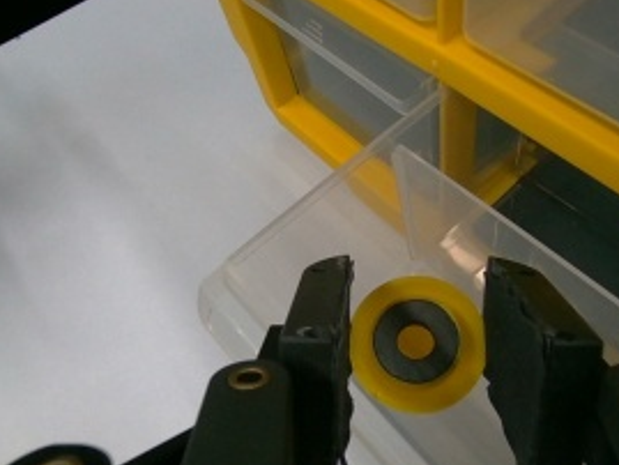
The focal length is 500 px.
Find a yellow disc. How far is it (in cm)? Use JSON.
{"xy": [433, 394], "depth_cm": 8.5}
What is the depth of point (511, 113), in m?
0.14
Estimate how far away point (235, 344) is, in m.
0.13
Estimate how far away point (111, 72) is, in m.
0.36
